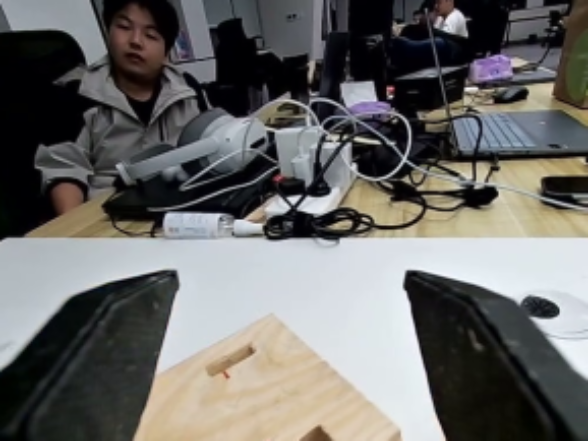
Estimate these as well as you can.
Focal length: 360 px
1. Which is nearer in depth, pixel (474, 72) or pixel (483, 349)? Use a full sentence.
Between pixel (483, 349) and pixel (474, 72), the nearer to the camera turns out to be pixel (483, 349).
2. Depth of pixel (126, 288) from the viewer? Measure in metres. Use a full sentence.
In camera coordinates, pixel (126, 288) has a depth of 0.074 metres.
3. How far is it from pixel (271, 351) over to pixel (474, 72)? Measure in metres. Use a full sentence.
The vector from pixel (271, 351) to pixel (474, 72) has a length of 1.482 metres.
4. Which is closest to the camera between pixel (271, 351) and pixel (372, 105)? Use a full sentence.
Comparing pixel (271, 351) with pixel (372, 105), the nearer to the camera is pixel (271, 351).
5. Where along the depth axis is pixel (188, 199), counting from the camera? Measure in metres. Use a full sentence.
In camera coordinates, pixel (188, 199) has a depth of 0.598 metres.
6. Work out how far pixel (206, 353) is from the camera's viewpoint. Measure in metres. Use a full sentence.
From where the picture was taken, pixel (206, 353) is about 0.259 metres away.
